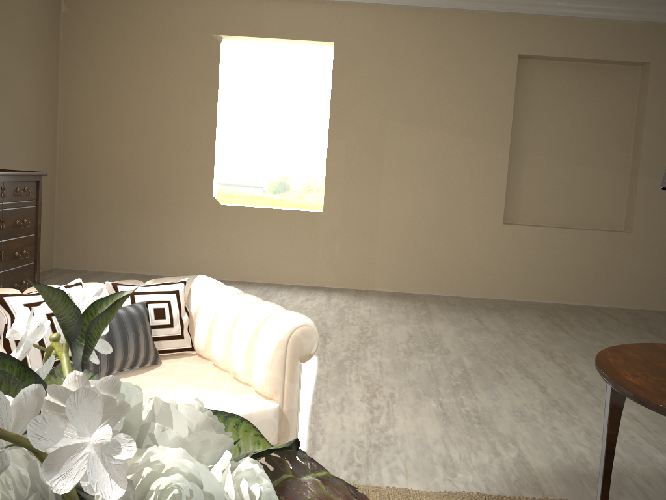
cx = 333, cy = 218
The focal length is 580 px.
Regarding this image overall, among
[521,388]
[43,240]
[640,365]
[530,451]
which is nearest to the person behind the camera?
[640,365]

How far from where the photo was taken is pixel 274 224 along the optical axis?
464 cm

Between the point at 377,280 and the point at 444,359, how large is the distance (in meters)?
1.70

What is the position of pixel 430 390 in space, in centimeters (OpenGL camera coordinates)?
(43, -75, -253)

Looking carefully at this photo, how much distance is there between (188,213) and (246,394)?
3.35 metres

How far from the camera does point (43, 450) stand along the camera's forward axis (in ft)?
1.09

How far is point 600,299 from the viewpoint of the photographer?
4.64 m

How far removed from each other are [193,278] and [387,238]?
2892mm

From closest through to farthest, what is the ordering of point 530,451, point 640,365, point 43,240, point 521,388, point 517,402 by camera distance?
point 640,365, point 530,451, point 517,402, point 521,388, point 43,240

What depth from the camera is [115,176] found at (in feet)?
15.2

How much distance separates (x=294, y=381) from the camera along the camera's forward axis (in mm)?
1468

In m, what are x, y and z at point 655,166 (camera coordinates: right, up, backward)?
(2.55, 0.42, -4.55)

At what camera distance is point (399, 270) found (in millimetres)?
4650

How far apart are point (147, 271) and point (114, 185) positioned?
0.75 metres

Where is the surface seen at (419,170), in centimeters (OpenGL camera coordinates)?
(69, 39, -458)

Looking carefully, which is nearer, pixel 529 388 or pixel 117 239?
pixel 529 388

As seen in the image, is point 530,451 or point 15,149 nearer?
point 530,451

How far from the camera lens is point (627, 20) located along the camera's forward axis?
14.6 feet

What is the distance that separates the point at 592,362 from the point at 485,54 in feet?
8.19

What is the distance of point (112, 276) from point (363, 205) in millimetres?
2052

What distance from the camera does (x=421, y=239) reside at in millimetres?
4630

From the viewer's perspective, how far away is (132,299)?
1.66 metres
